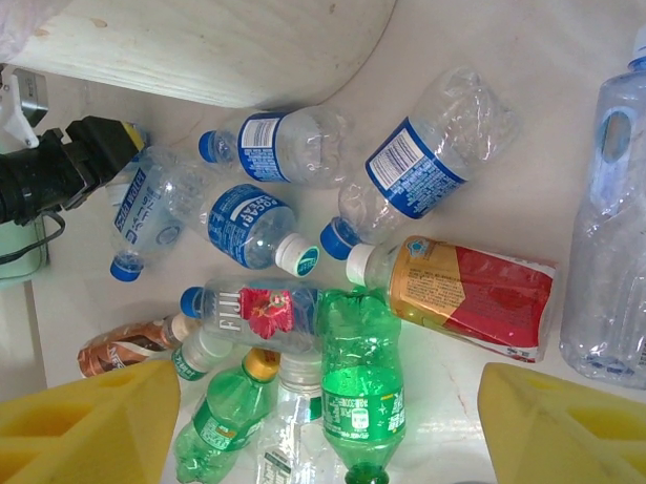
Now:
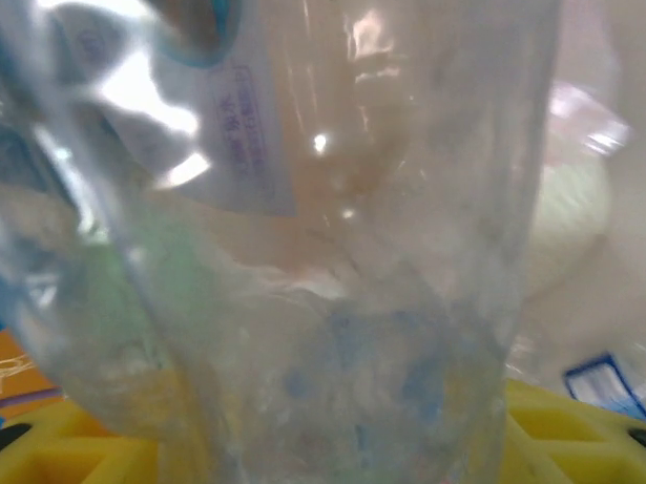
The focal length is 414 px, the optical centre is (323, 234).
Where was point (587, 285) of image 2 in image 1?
[394, 54]
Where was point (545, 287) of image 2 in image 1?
[350, 68]
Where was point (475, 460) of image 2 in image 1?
on the gripper
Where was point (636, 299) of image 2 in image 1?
[442, 54]
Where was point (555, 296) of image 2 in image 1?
[364, 79]
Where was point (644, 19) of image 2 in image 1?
out of view
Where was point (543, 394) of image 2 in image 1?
on the gripper
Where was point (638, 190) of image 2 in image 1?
out of view
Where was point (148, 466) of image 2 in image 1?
on the gripper
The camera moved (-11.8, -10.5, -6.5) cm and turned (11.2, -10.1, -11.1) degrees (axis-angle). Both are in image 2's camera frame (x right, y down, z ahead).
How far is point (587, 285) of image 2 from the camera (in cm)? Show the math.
In image 1: (394, 54)
Lens distortion: small
Corrected for the turn = (394, 54) rotated by (-11.2, 10.1, 11.1) degrees = (491, 160)
Disparity in y = 160 − 285 = -125 px
Pixels from centre = 160 − 234 = -74 px
Depth = (focal length × move down − pixels from centre × move ahead) / disparity = (414 × (-10.5) − (-74) × (-6.5)) / (-125) = (-4347 − 481) / (-125) = -4828 / (-125) = 38.6 cm
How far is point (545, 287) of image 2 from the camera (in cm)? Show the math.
In image 1: (350, 68)
Lens distortion: small
Corrected for the turn = (350, 68) rotated by (-11.2, 10.1, 11.1) degrees = (445, 167)
Disparity in y = 167 − 287 = -120 px
Pixels from centre = 167 − 234 = -67 px
Depth = (focal length × move down − pixels from centre × move ahead) / disparity = (414 × (-10.5) − (-67) × (-6.5)) / (-120) = (-4347 − 435.5) / (-120) = -4782.5 / (-120) = 39.9 cm
